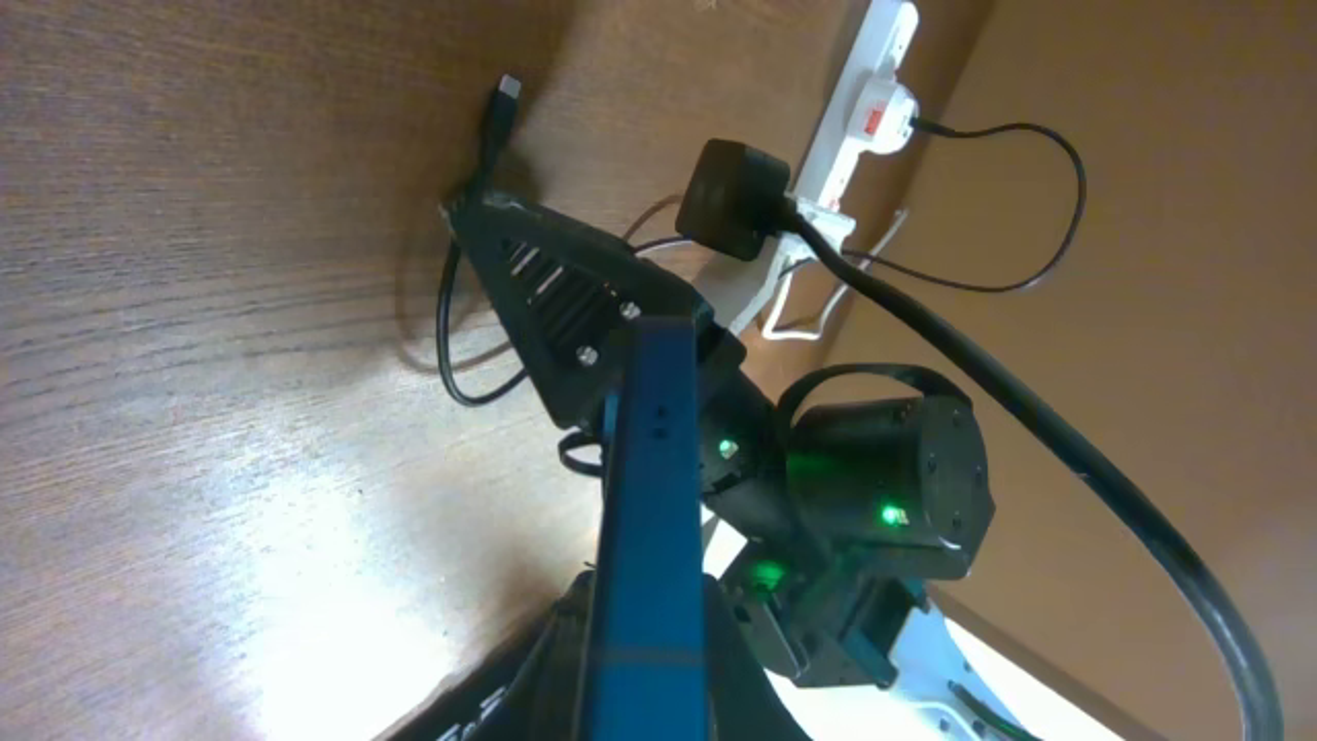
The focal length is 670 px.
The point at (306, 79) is 0 mm above the table.
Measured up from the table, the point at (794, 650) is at 189 mm.
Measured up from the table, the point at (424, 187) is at 0 mm.
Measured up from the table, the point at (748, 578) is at 156 mm.
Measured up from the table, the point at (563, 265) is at 65 mm.
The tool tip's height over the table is 176 mm.
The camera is 198 mm above the table.
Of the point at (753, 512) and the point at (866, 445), the point at (753, 512) is lower.
